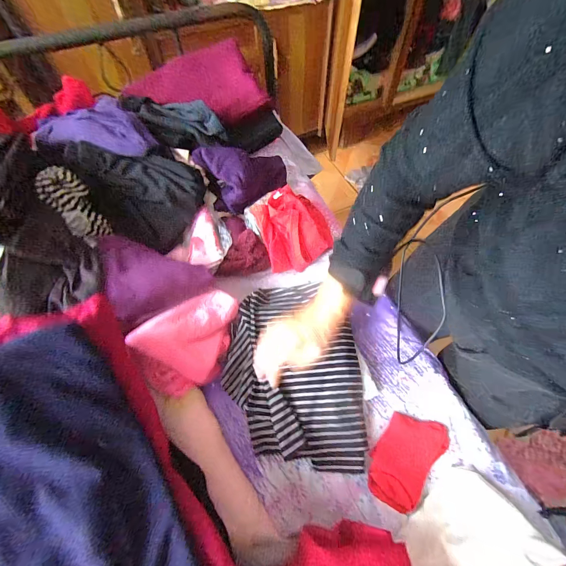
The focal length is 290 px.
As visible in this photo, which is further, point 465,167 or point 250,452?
point 250,452

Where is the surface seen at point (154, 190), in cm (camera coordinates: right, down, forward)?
(-28.6, -20.6, 64.3)

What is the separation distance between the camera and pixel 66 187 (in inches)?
23.53

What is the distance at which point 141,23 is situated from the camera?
697 mm

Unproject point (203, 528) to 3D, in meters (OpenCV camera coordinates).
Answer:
(-0.087, 0.268, 0.315)

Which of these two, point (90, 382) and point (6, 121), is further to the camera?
point (6, 121)

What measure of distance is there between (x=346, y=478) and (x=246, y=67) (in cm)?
97.8

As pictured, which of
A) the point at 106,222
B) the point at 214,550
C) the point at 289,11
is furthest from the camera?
the point at 289,11

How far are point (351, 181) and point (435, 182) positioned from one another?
5.308 feet

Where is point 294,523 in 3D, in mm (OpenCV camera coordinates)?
(18, 375, 449)

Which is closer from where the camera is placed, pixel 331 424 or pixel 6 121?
pixel 331 424

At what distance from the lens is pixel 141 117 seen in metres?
0.690

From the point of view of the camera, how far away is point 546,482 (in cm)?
95.4

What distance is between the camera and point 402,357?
23.14 inches

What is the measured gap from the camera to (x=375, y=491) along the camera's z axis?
46.0 centimetres

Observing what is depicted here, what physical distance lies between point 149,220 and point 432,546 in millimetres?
795

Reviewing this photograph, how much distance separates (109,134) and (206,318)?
1.519 feet

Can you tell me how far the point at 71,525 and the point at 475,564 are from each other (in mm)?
538

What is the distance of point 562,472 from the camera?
0.975m

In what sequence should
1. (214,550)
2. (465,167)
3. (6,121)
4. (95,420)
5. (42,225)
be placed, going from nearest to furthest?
(465,167)
(214,550)
(95,420)
(42,225)
(6,121)

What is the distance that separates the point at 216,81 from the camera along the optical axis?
75.8 centimetres

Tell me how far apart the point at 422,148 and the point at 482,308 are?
221 mm

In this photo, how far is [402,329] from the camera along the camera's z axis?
2.026ft
